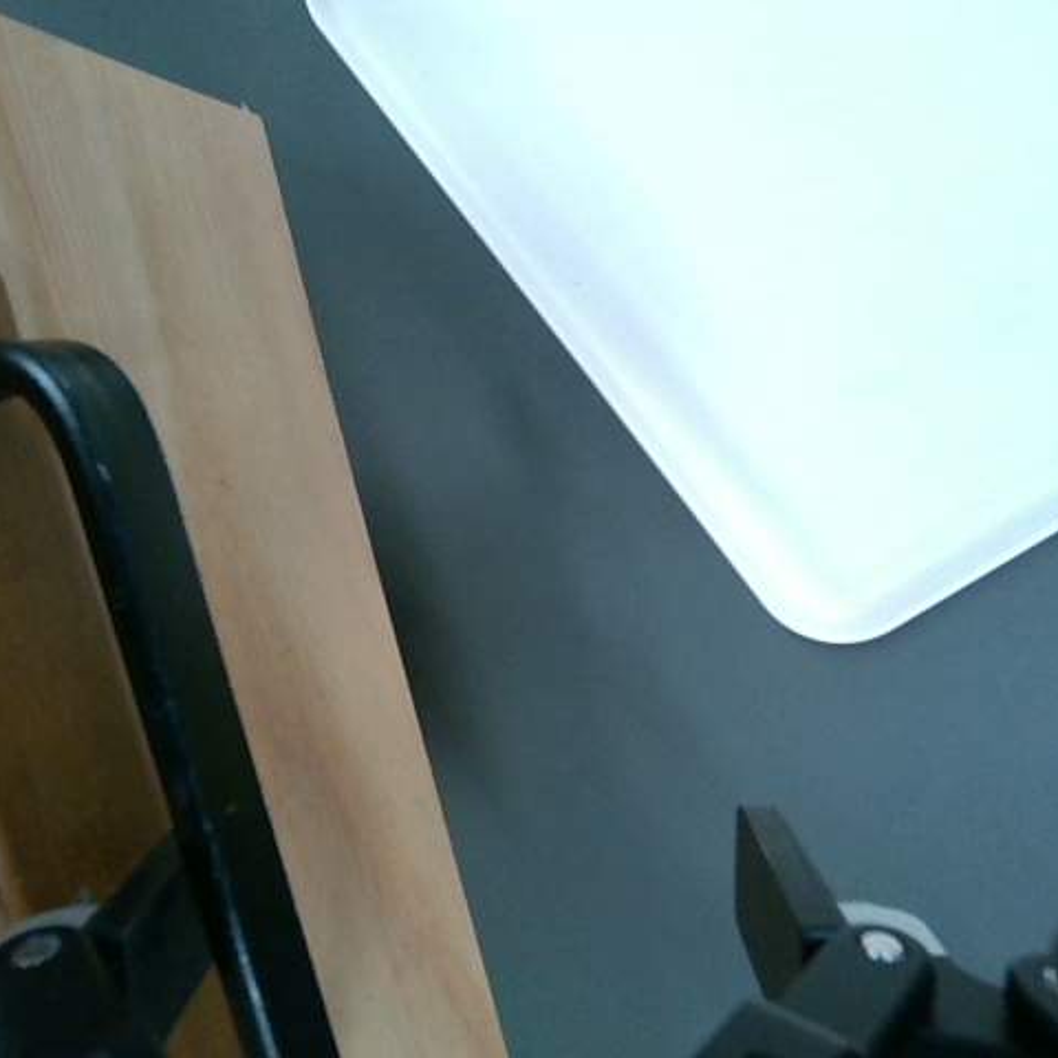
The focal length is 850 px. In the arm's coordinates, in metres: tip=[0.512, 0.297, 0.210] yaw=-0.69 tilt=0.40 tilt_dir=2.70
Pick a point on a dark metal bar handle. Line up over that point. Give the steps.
Dark metal bar handle: at (91, 408)
Going straight down, the gripper lands at: (712, 541)
Error right in the picture ≈ -0.037 m
Error up in the picture ≈ 0.077 m
Picture right, in the arm's axes = (cos(yaw), sin(yaw)) = (cos(-0.69), sin(-0.69)) = (0.771, -0.637)
Picture up, in the arm's axes = (-sin(yaw), cos(yaw)) = (0.637, 0.771)
Move = error right × picture right + error up × picture up = -0.037 × (0.771, -0.637) + 0.077 × (0.637, 0.771) = (0.021, 0.083) m
Goal = tip + move = (0.512, 0.297) + (0.021, 0.083) = (0.533, 0.380) m
Distance to move = √(0.021² + 0.083²) = 0.086 m
Lined up to begin with (within 0.02 m)? 0.086 ≥ 0.02, so no
